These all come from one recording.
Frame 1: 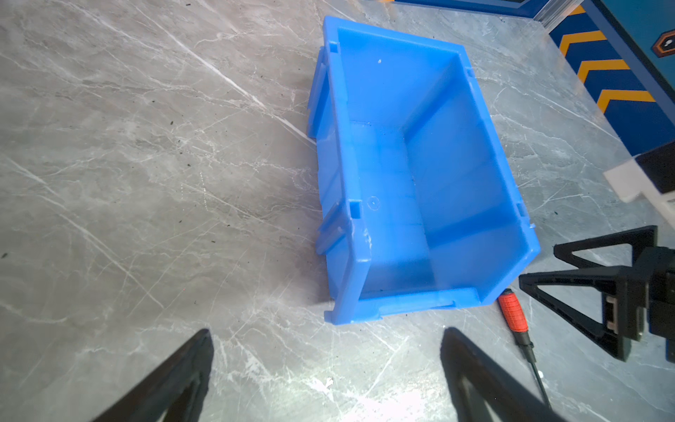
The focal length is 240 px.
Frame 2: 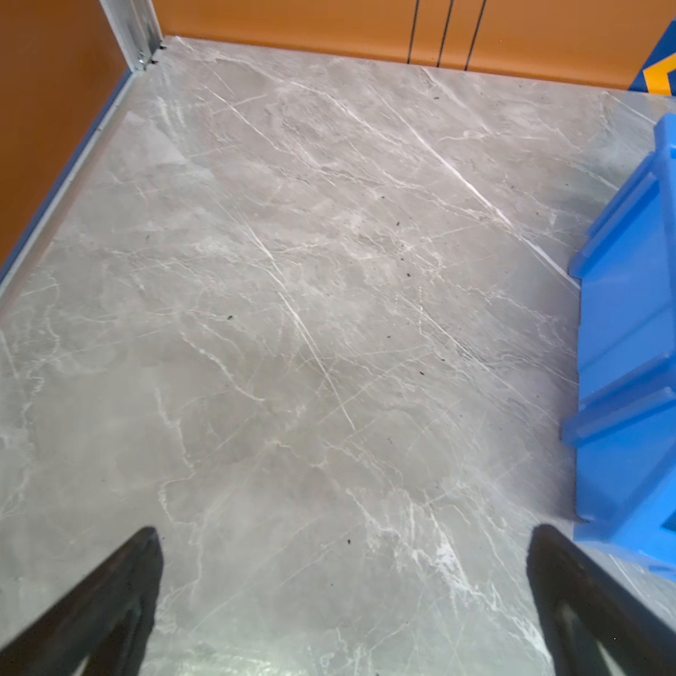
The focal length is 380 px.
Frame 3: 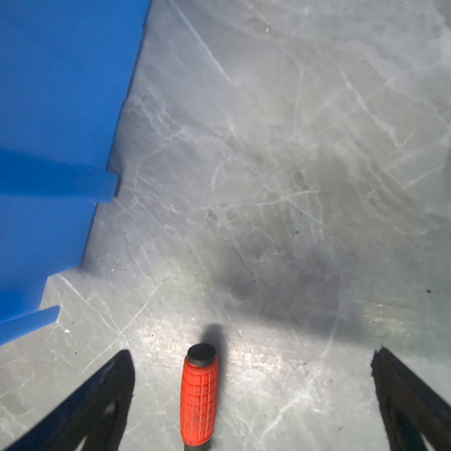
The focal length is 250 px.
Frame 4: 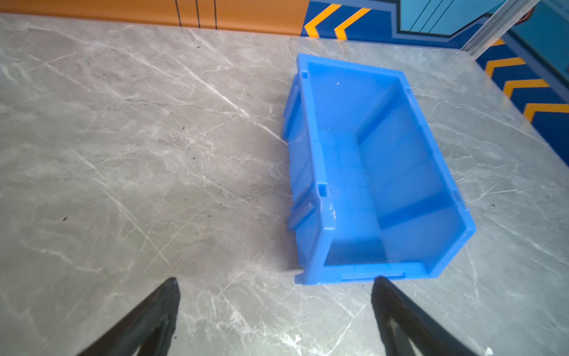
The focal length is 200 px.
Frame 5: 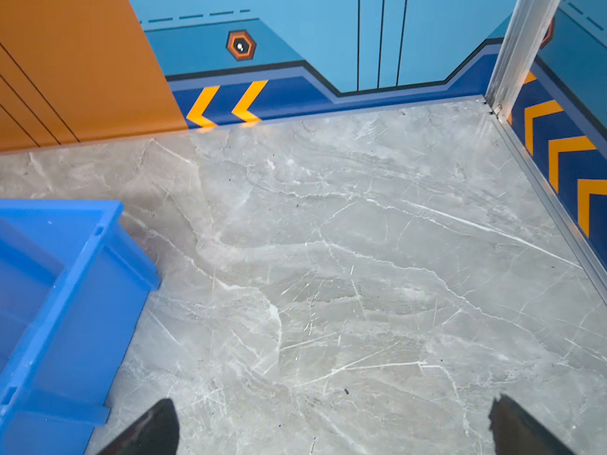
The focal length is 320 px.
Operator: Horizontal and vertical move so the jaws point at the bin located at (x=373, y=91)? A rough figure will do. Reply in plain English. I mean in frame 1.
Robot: Slide 0.05 m to the right and 0.08 m up.
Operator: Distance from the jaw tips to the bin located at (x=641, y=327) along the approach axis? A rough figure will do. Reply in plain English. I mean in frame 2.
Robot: That'd be 0.13 m.
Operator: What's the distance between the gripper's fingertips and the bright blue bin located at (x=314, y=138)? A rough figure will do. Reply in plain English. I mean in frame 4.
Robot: About 0.13 m.
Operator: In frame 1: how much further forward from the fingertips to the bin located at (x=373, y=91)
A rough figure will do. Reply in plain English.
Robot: That'd be 0.24 m.
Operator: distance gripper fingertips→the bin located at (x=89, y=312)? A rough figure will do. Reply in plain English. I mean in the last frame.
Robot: Distance is 0.31 m.
